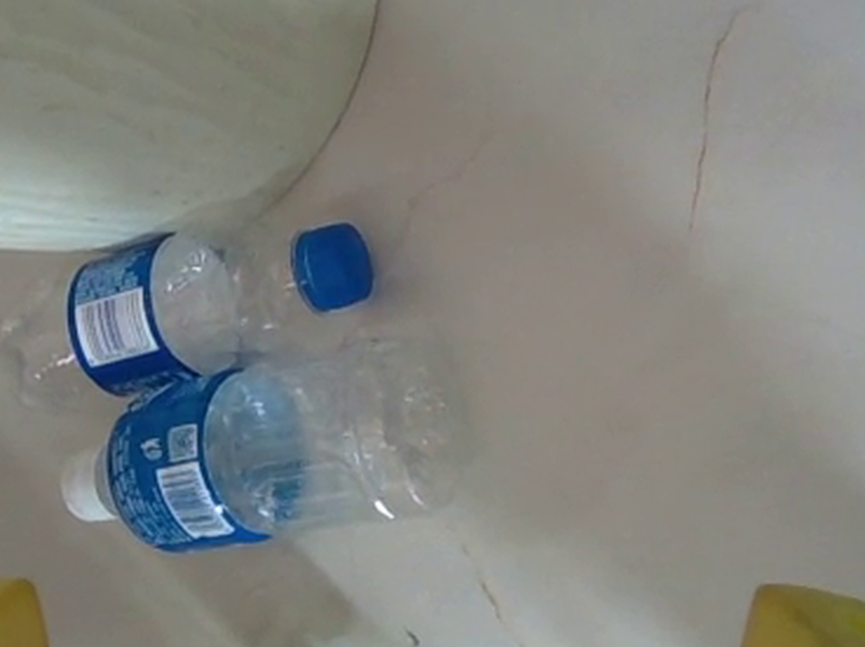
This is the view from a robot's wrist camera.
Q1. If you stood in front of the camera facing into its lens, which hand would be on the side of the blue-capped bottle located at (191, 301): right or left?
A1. right

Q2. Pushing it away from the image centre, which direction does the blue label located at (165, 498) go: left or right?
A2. left

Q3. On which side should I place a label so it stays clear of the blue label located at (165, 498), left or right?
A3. right

